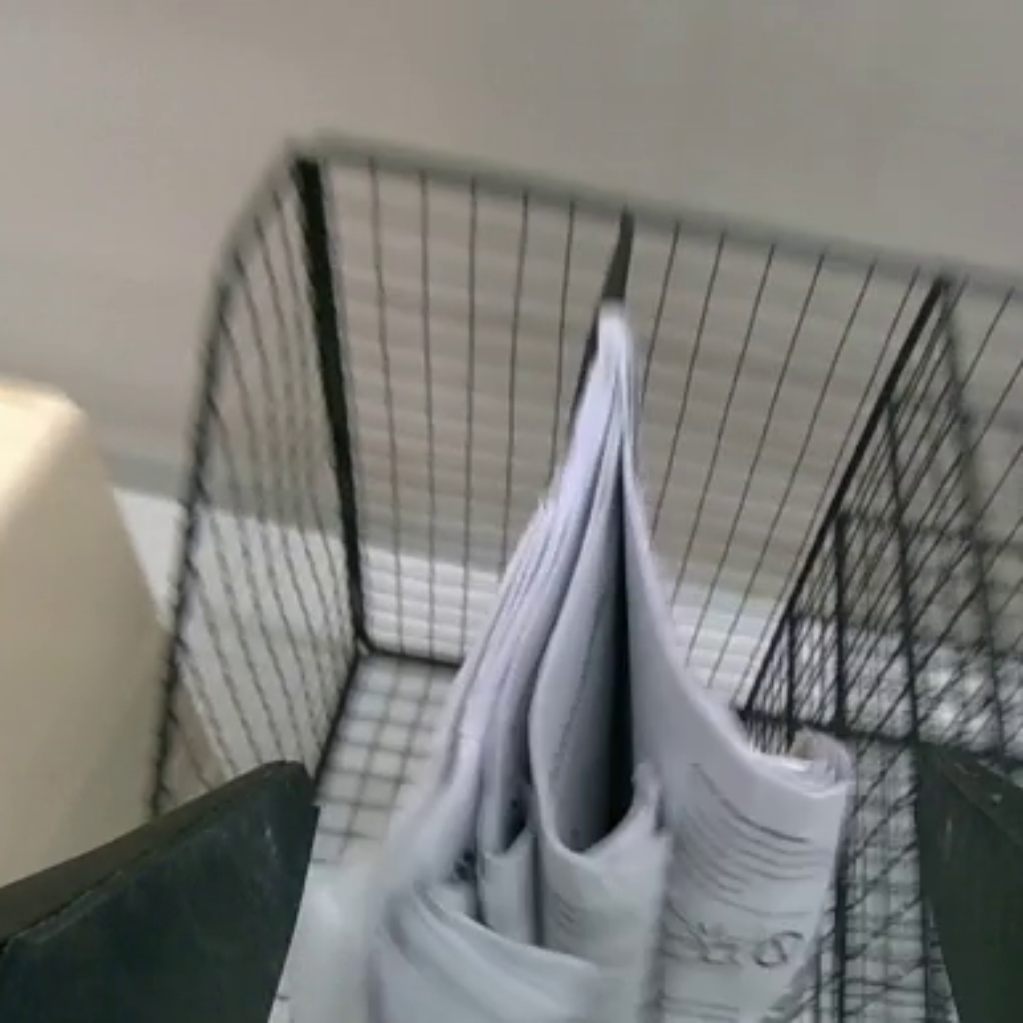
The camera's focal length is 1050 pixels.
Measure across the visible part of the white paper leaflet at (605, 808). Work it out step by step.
True span ≈ 8.3 cm
Opposite edges: (443, 726), (819, 917)
Span in the image = sqrt((819 - 443)^2 + (917 - 726)^2) = 422 px
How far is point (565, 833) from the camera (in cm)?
19.6
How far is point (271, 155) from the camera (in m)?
0.38
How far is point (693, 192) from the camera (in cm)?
36.9
